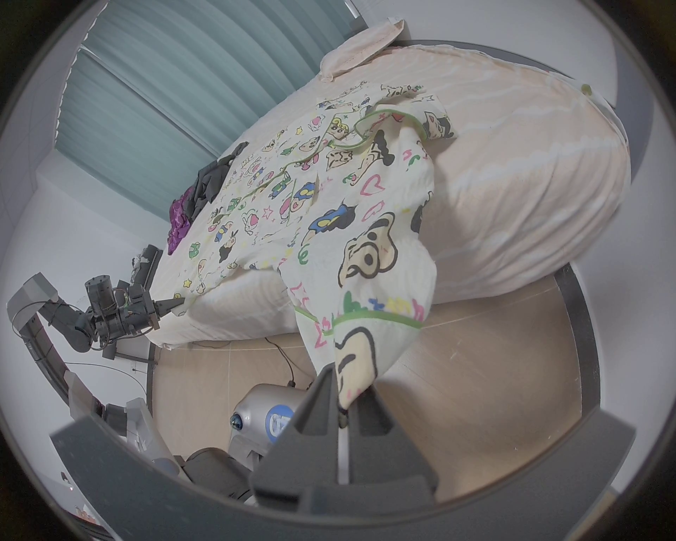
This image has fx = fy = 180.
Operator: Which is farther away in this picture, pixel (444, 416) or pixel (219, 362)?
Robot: pixel (219, 362)
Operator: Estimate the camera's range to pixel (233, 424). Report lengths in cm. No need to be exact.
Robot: 34
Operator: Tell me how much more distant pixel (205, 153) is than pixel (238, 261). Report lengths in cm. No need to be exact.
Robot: 117
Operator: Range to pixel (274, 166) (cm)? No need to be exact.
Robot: 32
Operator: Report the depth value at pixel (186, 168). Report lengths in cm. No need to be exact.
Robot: 150
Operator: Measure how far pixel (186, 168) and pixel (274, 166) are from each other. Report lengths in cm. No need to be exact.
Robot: 218
